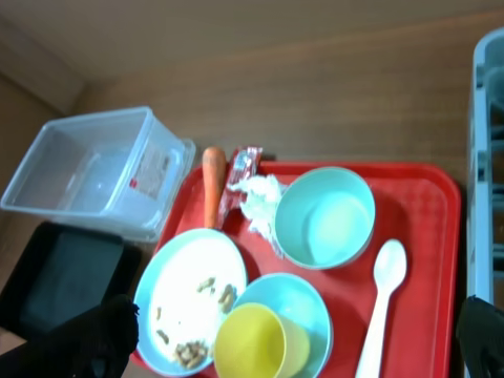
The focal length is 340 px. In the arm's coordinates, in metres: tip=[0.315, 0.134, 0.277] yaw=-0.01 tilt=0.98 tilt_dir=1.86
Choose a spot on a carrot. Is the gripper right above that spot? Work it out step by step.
Carrot: at (214, 155)
Where the gripper would land: (414, 352)
Offset right in the image ~ -0.242 m
Offset up in the image ~ 0.261 m
Image right, in the arm's axes = (cos(yaw), sin(yaw)) = (cos(-0.01), sin(-0.01)) = (1.000, -0.010)
Image up, in the arm's axes = (-sin(yaw), cos(yaw)) = (0.010, 1.000)
Move = offset right * image right + offset up * image up = -0.242 * (1.000, -0.010) + 0.261 * (0.010, 1.000) = (-0.239, 0.263) m
Goal = tip + move = (0.315, 0.134) + (-0.239, 0.263) = (0.076, 0.397) m
Distance to move = sqrt((-0.239)**2 + 0.263**2) = 0.355 m
Lined up (within 0.02 m)? 0.355 >= 0.02, so no
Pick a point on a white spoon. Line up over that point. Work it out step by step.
White spoon: at (390, 269)
Where the gripper would land: (414, 352)
Offset right in the image ~ -0.013 m
Offset up in the image ~ 0.080 m
Image right, in the arm's axes = (cos(yaw), sin(yaw)) = (cos(-0.01), sin(-0.01)) = (1.000, -0.010)
Image up, in the arm's axes = (-sin(yaw), cos(yaw)) = (0.010, 1.000)
Move = offset right * image right + offset up * image up = -0.013 * (1.000, -0.010) + 0.080 * (0.010, 1.000) = (-0.012, 0.080) m
Goal = tip + move = (0.315, 0.134) + (-0.012, 0.080) = (0.303, 0.214) m
Distance to move = sqrt((-0.012)**2 + 0.080**2) = 0.081 m
Already lined up (within 0.02 m)? 0.081 >= 0.02, so no
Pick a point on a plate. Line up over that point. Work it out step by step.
Plate: at (198, 256)
Where the gripper would land: (414, 352)
Offset right in the image ~ -0.275 m
Offset up in the image ~ 0.123 m
Image right, in the arm's axes = (cos(yaw), sin(yaw)) = (cos(-0.01), sin(-0.01)) = (1.000, -0.010)
Image up, in the arm's axes = (-sin(yaw), cos(yaw)) = (0.010, 1.000)
Move = offset right * image right + offset up * image up = -0.275 * (1.000, -0.010) + 0.123 * (0.010, 1.000) = (-0.274, 0.126) m
Goal = tip + move = (0.315, 0.134) + (-0.274, 0.126) = (0.041, 0.260) m
Distance to move = sqrt((-0.274)**2 + 0.126**2) = 0.302 m
Already lined up (within 0.02 m)? 0.302 >= 0.02, so no
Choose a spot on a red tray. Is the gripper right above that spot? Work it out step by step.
Red tray: at (418, 200)
Where the gripper would land: (414, 352)
Offset right in the image ~ 0.026 m
Offset up in the image ~ 0.159 m
Image right, in the arm's axes = (cos(yaw), sin(yaw)) = (cos(-0.01), sin(-0.01)) = (1.000, -0.010)
Image up, in the arm's axes = (-sin(yaw), cos(yaw)) = (0.010, 1.000)
Move = offset right * image right + offset up * image up = 0.026 * (1.000, -0.010) + 0.159 * (0.010, 1.000) = (0.028, 0.159) m
Goal = tip + move = (0.315, 0.134) + (0.028, 0.159) = (0.343, 0.293) m
Distance to move = sqrt(0.028**2 + 0.159**2) = 0.161 m
Lined up (within 0.02 m)? 0.161 >= 0.02, so no
